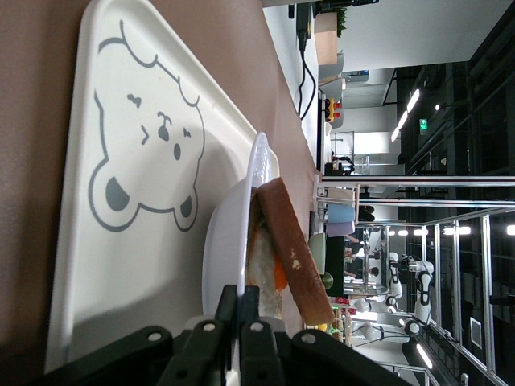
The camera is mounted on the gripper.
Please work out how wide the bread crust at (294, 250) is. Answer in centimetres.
1.9 cm.
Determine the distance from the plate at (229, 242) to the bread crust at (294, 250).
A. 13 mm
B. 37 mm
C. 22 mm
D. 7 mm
B
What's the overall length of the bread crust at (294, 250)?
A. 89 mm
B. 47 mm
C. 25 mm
A
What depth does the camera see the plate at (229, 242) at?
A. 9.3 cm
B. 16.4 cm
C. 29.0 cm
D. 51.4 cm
B
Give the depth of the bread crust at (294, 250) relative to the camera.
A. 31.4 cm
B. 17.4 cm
B
